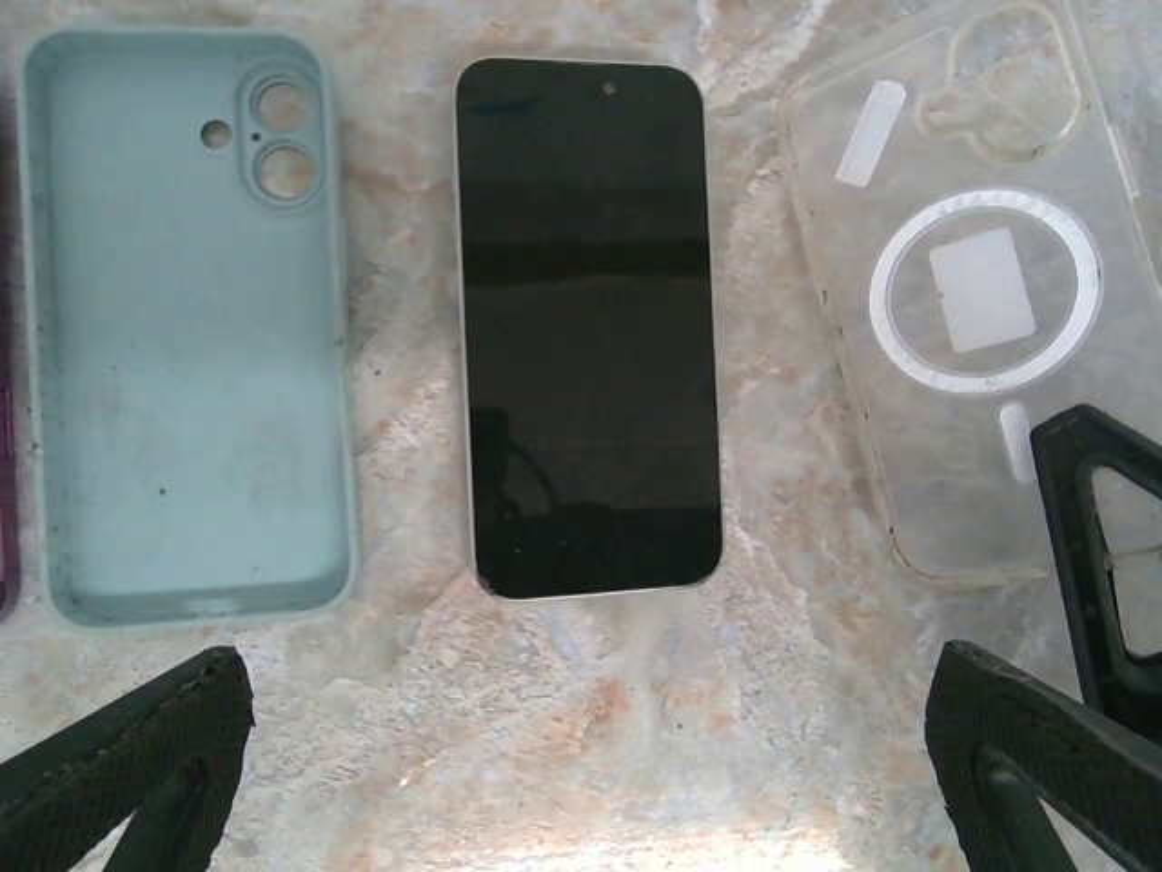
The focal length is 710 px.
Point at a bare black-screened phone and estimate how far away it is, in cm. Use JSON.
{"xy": [585, 327], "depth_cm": 19.4}
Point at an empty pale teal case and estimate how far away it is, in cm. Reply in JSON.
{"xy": [182, 327], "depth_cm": 18.4}
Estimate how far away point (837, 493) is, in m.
0.215
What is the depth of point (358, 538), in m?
0.190
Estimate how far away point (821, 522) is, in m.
0.214
